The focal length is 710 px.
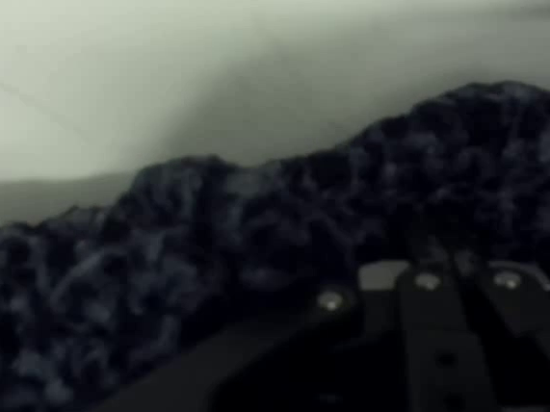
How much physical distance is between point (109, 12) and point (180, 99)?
0.99 inches

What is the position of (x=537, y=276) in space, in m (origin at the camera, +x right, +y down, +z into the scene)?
(0.052, 0.014, 0.139)

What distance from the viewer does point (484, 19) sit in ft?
0.539

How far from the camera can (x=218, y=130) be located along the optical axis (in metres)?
0.168

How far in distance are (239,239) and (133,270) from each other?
22mm

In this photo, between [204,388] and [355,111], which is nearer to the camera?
[204,388]

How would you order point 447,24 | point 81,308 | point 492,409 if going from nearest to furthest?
point 492,409
point 81,308
point 447,24

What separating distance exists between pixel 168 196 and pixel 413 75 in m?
0.066

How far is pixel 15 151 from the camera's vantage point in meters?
0.165

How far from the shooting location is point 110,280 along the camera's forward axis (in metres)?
0.142

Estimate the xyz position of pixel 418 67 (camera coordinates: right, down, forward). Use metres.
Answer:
(0.035, -0.033, 0.168)

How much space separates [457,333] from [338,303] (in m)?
0.022

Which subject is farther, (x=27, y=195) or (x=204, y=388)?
(x=27, y=195)

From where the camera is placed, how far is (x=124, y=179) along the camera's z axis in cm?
17.1

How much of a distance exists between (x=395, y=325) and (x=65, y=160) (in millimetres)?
90

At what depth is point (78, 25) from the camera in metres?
0.154

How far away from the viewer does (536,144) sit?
5.84 inches

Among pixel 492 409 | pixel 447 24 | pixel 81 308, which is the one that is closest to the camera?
pixel 492 409

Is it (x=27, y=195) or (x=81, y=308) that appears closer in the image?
(x=81, y=308)

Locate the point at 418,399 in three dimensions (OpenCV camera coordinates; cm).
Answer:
(1.8, 2.5, 9.1)

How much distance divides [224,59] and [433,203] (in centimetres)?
5.7

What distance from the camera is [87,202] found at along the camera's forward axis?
0.172 metres

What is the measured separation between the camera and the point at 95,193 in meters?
0.171
